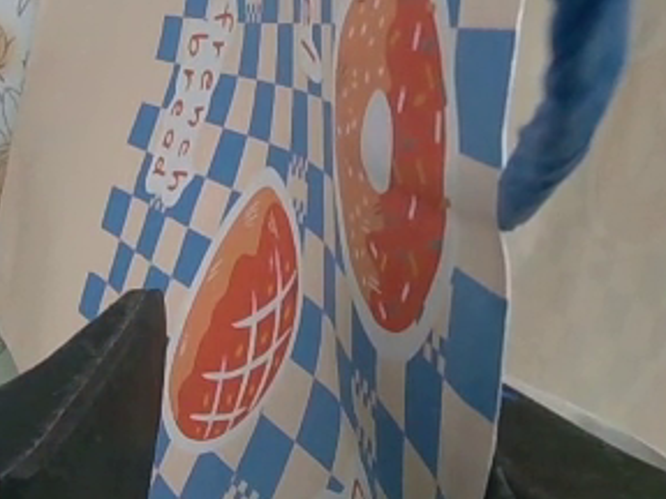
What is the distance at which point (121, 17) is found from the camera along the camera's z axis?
263mm

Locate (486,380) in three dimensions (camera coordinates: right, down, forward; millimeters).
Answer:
(15, 13, 90)

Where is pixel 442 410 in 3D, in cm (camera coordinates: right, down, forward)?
(1.1, 1.7, 9.6)

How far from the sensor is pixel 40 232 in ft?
0.958

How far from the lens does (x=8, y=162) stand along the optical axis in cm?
32.1

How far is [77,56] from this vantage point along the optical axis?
284 millimetres

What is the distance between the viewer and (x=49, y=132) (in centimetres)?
29.4

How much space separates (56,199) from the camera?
28.3 centimetres

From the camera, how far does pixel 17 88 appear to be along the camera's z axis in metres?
0.318

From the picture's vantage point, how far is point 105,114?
0.864 ft

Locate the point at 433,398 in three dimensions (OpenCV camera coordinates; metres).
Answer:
(0.011, 0.016, 0.100)

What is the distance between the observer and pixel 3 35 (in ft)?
1.026
